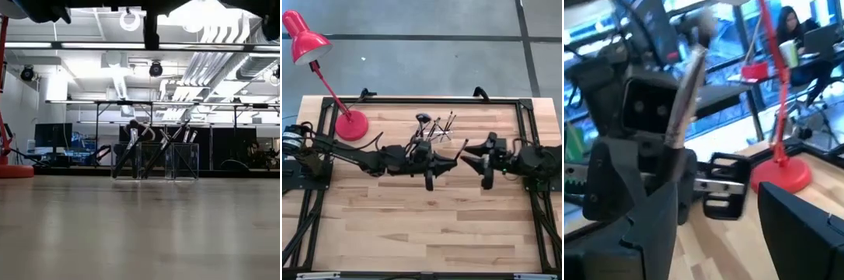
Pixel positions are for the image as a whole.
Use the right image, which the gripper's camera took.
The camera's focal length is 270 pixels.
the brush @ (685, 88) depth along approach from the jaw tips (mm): 82
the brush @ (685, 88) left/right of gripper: left
